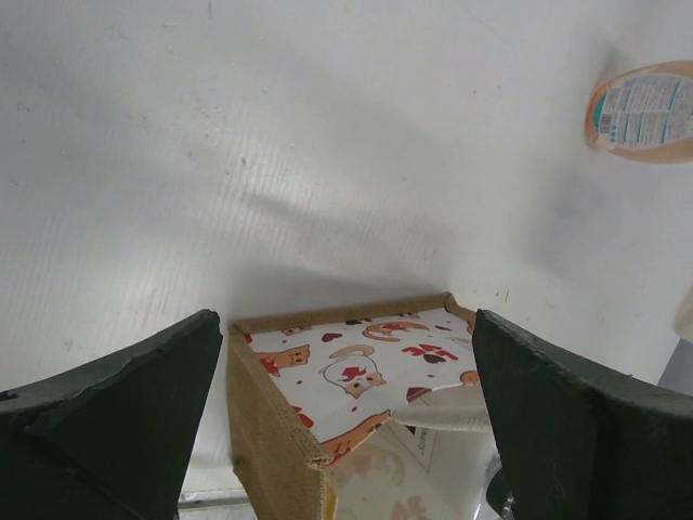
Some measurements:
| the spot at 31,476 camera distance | 0.066 metres |
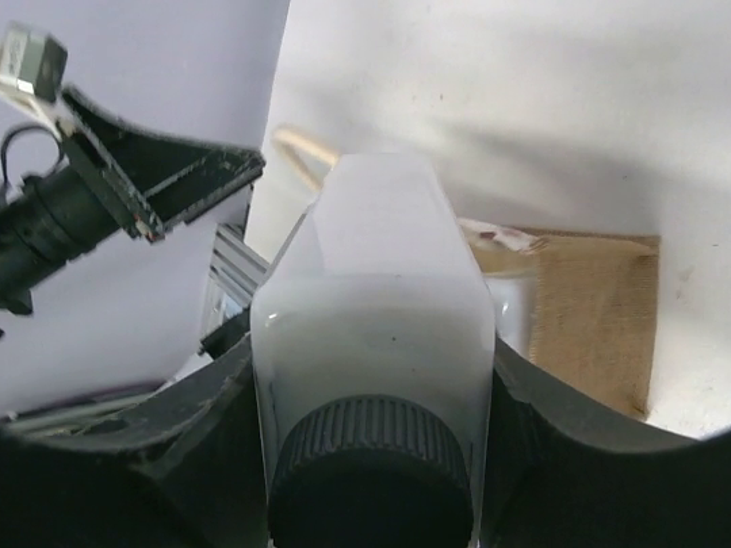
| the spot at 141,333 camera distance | 0.830 metres |
